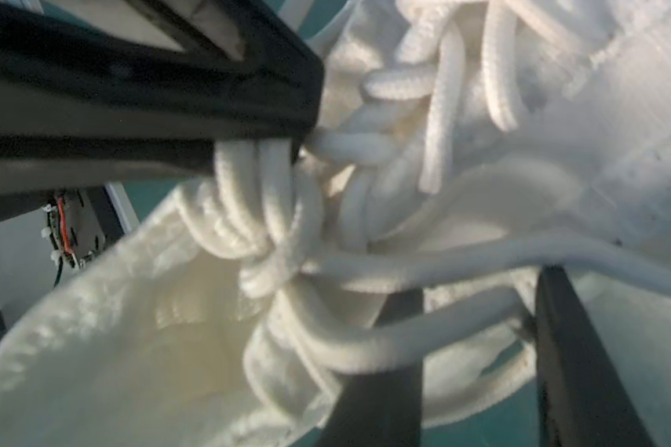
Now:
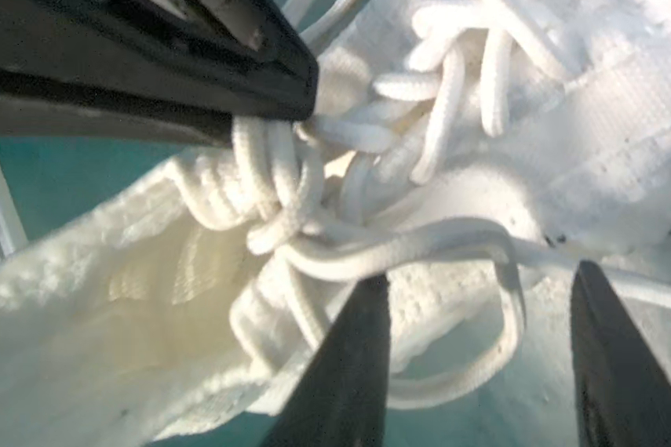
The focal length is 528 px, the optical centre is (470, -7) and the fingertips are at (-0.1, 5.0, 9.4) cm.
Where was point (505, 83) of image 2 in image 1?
[512, 66]
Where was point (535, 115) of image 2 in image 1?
[559, 99]
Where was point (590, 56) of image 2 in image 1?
[616, 17]
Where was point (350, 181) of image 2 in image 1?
[349, 203]
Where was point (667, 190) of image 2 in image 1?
out of view
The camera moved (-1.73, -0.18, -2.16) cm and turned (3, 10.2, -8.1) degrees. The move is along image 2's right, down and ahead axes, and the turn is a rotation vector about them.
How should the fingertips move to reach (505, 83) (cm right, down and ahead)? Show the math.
Match in image 1: (512, 66)
Lens distortion: small
With the camera's turn undone = (512, 66) rotated by (-3, -10.2, 8.1) degrees = (405, 93)
Disparity in x = 405 - 505 = -100 px
Pixels from centre = 405 - 470 = -65 px
Depth = (focal length × move right - pixels from centre × move ahead) / disparity = (528 × (-1.73) - (-65) × (-2.16)) / (-100) = (-913.44 - 140.4) / (-100) = -1053.84 / (-100) = 10.5 cm
Right of the camera = (x - centre x) × depth / focal length = (505 - 470) × 10.5 / 528 = 0.7 cm
Down from the camera = (y - centre y) × depth / focal length = (83 - (-7)) × 10.5 / 528 = 1.8 cm
From the fingertips = (right, down, depth) - fingertips = (0.7, 1.8, 10.5) - (-0.1, 5.0, 9.4) = (0.8, -3.2, 1.1) cm
Between the fingers? no
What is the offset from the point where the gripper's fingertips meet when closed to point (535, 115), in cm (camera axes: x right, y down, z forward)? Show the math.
Match in image 1: (559, 99)
Lens distortion: small
With the camera's turn undone = (559, 99) rotated by (-3, -10.2, 8.1) degrees = (447, 132)
Disparity in x = 447 - 535 = -88 px
Pixels from centre = 447 - 470 = -23 px
Depth = (focal length × move right - pixels from centre × move ahead) / disparity = (528 × (-1.73) - (-23) × (-2.16)) / (-88) = (-913.44 - 49.68) / (-88) = -963.12 / (-88) = 10.9 cm
Right of the camera = (x - centre x) × depth / focal length = (535 - 470) × 10.9 / 528 = 1.3 cm
Down from the camera = (y - centre y) × depth / focal length = (115 - (-7)) × 10.9 / 528 = 2.5 cm
From the fingertips = (right, down, depth) - fingertips = (1.3, 2.5, 10.9) - (-0.1, 5.0, 9.4) = (1.4, -2.5, 1.5) cm
Between the fingers? no
